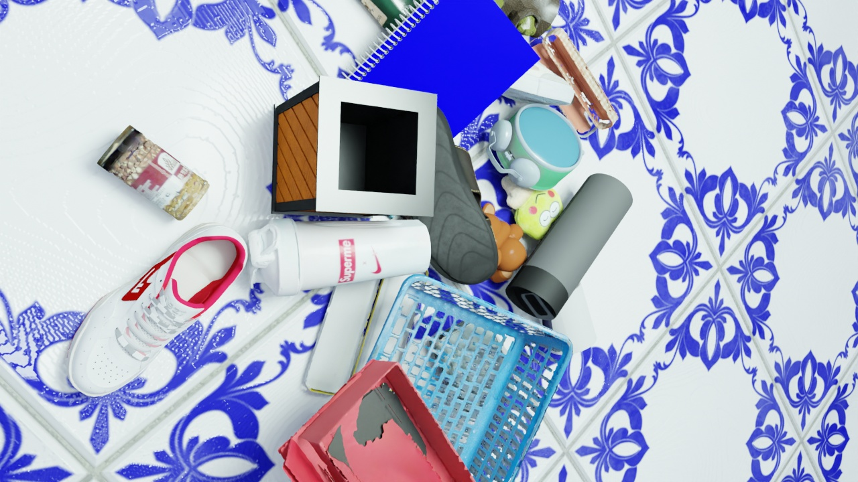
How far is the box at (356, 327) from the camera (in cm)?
83.7
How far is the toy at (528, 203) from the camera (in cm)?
96.0
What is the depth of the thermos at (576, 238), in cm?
93.2
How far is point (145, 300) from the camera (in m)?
0.629
